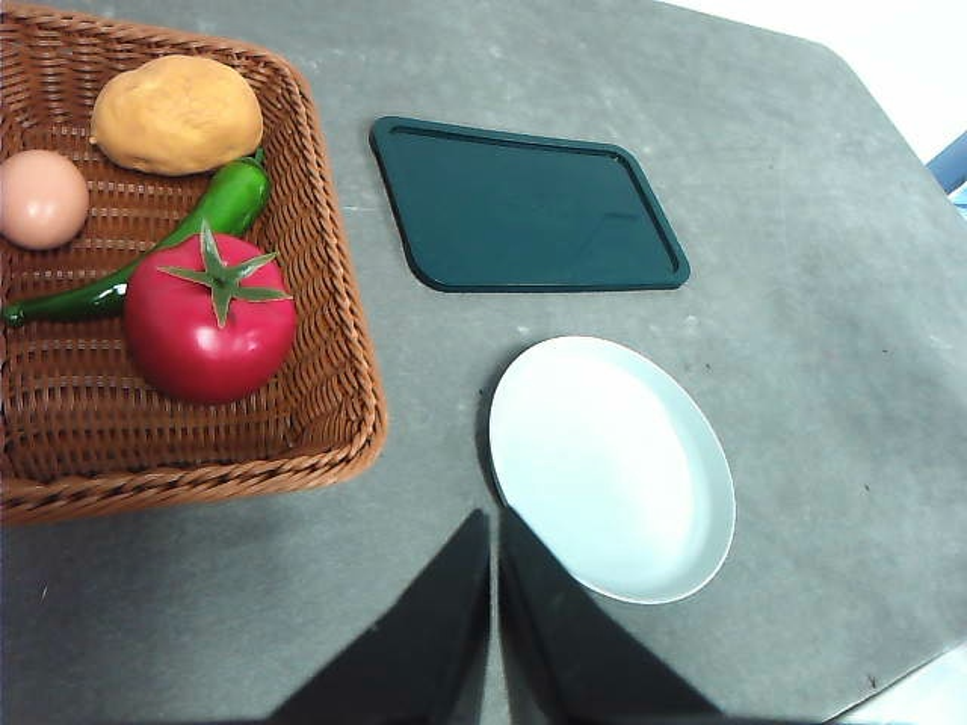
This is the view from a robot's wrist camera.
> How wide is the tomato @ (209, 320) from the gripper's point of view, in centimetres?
approx. 7.9 centimetres
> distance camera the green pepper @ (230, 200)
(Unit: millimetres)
approx. 398 millimetres
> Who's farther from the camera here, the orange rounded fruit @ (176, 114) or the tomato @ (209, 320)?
the orange rounded fruit
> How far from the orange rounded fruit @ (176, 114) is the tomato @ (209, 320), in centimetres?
approx. 14.3 centimetres
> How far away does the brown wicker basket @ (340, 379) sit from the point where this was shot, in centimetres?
approx. 35.8 centimetres
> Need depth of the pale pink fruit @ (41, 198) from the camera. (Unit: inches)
approx. 13.5 inches
